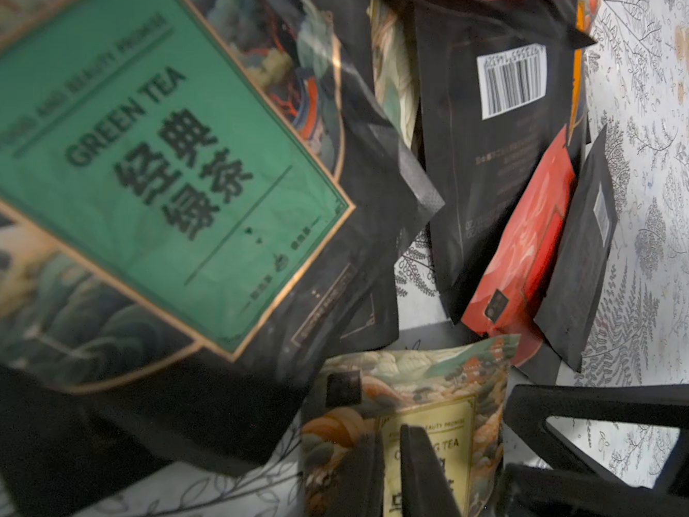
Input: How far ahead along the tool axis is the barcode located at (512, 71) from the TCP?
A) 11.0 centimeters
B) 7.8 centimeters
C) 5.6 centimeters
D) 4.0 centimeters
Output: C
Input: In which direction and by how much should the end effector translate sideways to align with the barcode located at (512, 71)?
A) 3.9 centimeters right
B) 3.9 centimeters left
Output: A
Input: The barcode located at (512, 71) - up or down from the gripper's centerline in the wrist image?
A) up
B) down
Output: A
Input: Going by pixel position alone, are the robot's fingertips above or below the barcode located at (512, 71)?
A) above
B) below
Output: B
